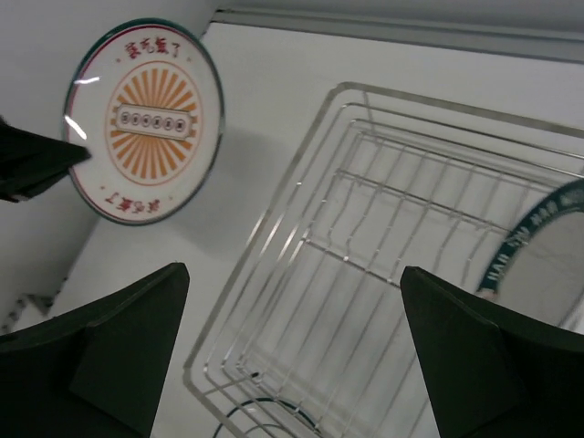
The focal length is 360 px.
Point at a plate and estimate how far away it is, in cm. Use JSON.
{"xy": [144, 109], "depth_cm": 35.4}
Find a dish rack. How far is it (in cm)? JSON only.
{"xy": [400, 180], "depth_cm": 47.8}
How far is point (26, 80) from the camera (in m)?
0.65
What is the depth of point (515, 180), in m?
0.42
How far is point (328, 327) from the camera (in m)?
0.46
